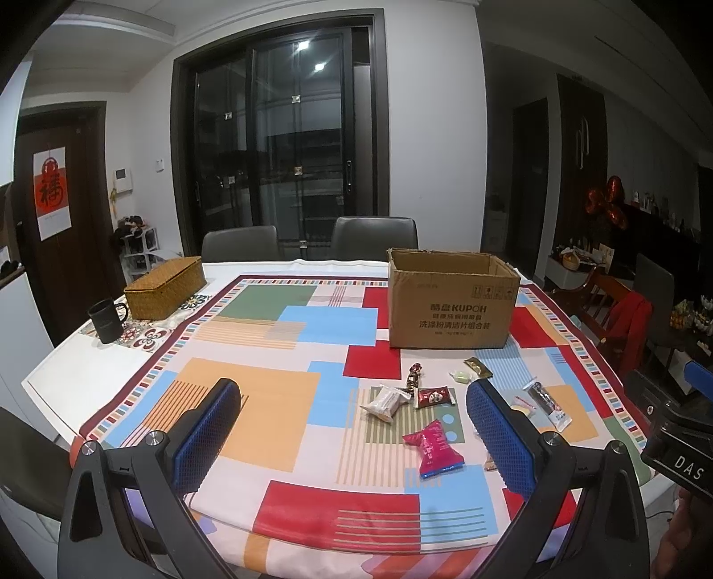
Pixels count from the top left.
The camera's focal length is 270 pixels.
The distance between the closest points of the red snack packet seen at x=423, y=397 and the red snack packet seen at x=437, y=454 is 46 mm.
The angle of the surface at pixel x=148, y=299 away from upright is 3 deg.
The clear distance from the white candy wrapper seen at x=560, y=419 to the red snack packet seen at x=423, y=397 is 137 mm.
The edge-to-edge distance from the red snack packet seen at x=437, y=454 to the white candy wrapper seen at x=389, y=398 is 34 mm.
